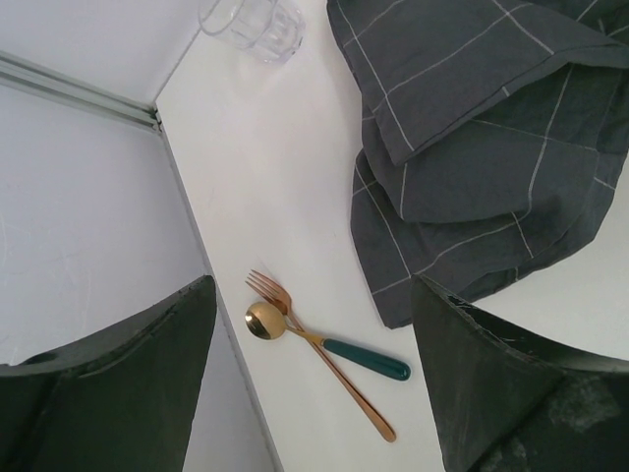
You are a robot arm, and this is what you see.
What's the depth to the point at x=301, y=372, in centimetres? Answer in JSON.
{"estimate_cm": 38.4}
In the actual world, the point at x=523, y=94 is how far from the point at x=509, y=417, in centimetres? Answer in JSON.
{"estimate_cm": 24.0}
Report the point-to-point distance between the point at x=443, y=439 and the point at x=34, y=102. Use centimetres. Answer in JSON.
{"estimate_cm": 65.2}
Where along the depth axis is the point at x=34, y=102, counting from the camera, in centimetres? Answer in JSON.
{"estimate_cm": 53.1}
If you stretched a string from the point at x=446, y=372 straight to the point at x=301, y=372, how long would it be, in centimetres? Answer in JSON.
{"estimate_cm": 29.7}
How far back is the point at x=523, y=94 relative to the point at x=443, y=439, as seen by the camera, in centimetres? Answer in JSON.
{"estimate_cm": 13.9}
